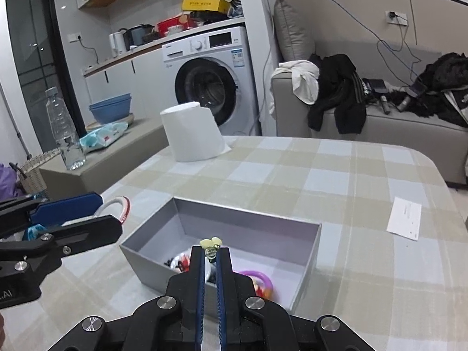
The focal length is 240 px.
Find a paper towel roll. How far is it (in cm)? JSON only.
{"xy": [191, 130], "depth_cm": 52.1}
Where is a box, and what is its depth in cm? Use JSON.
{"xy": [191, 3], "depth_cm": 128.3}
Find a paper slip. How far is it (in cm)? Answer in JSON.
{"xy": [403, 222], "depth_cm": 25.4}
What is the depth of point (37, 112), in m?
1.751
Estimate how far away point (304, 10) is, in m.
1.285
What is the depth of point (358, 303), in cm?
18.8
